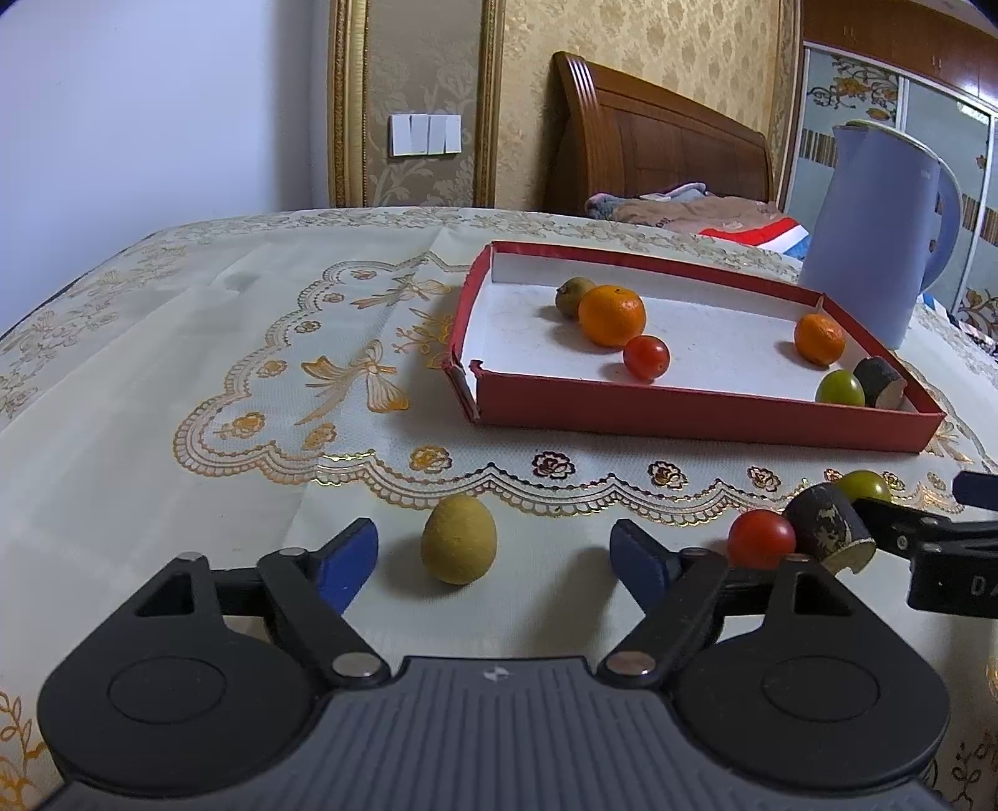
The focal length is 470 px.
What is the direct line distance between the tall blue jug at x=871, y=257 and the shallow red-rimmed white box at x=507, y=314? Roughly is fine.

Around 15 in.

Which is at less depth: the red tomato at x=646, y=356 or the small tan round fruit at x=459, y=533?

The small tan round fruit.

I'd like to know the width of the small tan round fruit at x=459, y=533. Roughly is fine.

Around 1 in.

Tell me the distance from the viewpoint to the tall blue jug. Roughly is fine.

Around 14 in.

Looking at the red tomato at x=646, y=356, how wide is it? Roughly is fine.

Around 1 in.

How far into the scene is the shallow red-rimmed white box, counting from the camera? Roughly is fine.

Around 13 in.

